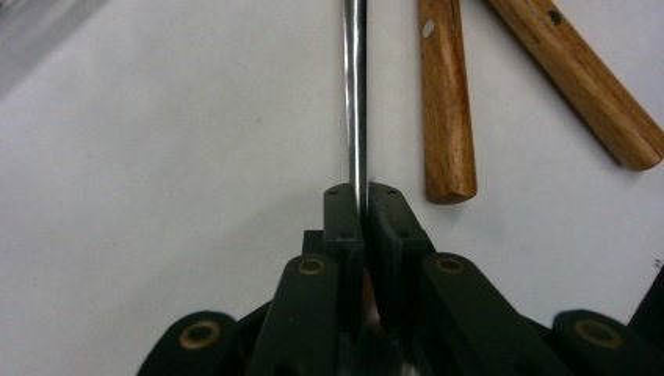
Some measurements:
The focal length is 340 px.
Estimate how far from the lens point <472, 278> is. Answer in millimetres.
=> Maybe 65 mm.
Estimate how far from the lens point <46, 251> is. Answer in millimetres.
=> Maybe 107 mm.
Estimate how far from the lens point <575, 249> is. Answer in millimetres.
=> Maybe 119 mm.
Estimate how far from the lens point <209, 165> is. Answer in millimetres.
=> Maybe 115 mm.
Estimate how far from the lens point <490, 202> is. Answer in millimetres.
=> Maybe 120 mm.
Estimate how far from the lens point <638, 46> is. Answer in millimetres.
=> Maybe 135 mm.
